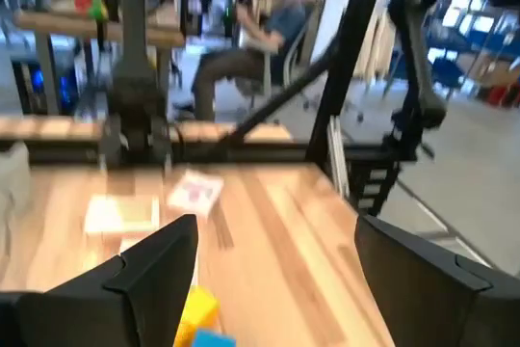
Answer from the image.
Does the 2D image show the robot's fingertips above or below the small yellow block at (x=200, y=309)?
above
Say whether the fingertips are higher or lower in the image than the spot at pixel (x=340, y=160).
lower
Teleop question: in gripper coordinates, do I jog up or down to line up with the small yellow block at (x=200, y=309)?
down
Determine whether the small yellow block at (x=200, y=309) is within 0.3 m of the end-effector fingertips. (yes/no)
yes
